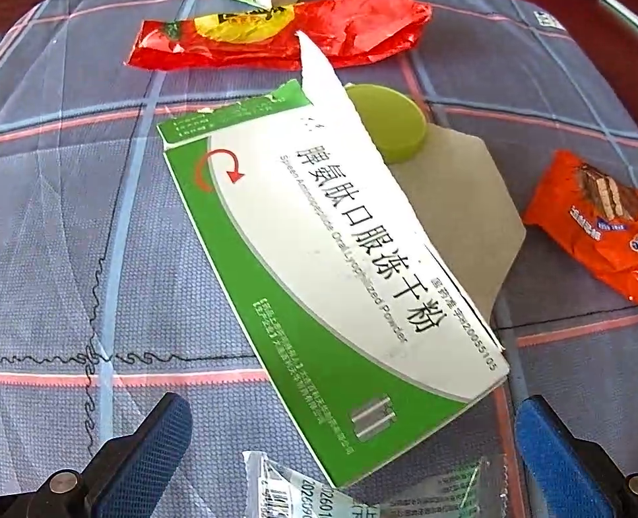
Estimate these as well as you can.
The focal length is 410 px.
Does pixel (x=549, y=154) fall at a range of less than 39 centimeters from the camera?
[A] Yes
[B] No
A
